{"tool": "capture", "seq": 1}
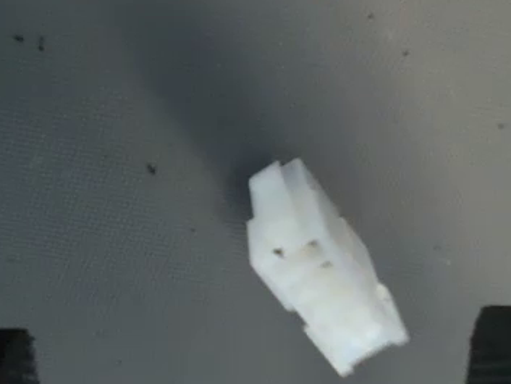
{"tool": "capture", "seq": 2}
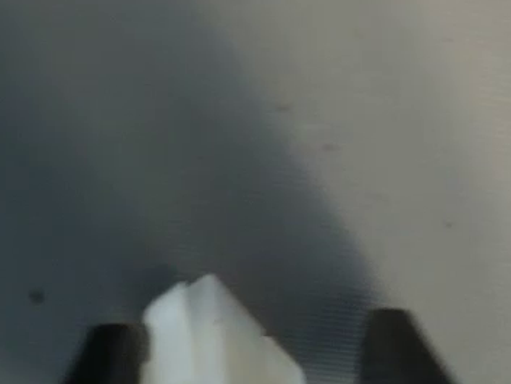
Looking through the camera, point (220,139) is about 10.7 centimeters away.
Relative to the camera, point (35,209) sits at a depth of 10.9 centimeters.
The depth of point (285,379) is 11.8 centimeters.
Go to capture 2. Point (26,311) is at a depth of 11.6 centimeters.
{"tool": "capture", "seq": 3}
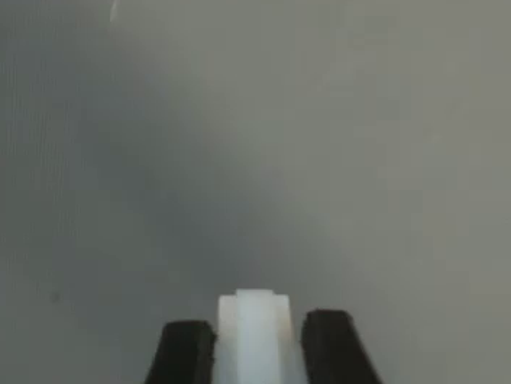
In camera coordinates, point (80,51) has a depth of 22.2 centimeters.
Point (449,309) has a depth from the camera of 25.6 centimeters.
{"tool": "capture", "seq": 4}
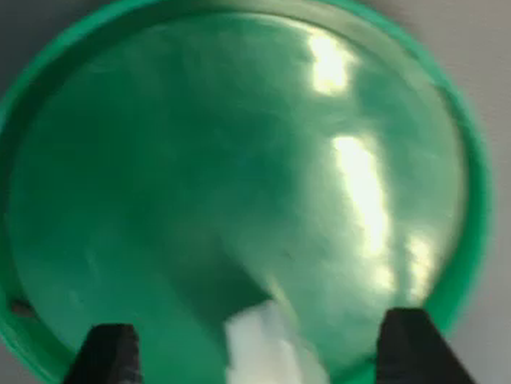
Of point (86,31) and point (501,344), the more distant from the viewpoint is point (501,344).
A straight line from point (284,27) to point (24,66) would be 4.3 centimeters long.
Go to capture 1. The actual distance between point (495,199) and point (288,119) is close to 3.8 centimeters.
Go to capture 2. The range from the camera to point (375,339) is 11.2 centimeters.
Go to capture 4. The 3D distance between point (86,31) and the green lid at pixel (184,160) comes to 2.8 centimeters.
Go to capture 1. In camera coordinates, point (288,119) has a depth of 13.8 centimeters.
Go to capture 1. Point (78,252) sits 14.4 centimeters from the camera.
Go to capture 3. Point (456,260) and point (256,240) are 5.6 centimeters apart.
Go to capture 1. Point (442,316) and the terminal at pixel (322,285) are 3.5 centimeters apart.
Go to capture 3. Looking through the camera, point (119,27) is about 22.1 centimeters away.
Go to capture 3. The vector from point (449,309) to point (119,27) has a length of 12.2 centimeters.
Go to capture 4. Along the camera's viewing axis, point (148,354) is 16.5 centimeters out.
